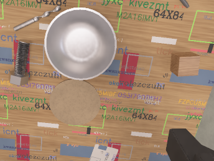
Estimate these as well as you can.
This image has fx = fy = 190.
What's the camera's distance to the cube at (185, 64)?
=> 12.7 in
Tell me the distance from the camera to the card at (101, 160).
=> 16.8 in
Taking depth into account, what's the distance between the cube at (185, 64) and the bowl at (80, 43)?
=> 7.1 in
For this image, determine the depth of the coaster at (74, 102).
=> 14.4 in
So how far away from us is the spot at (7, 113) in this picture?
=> 14.6 in
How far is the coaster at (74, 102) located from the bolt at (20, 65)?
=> 4.9 in
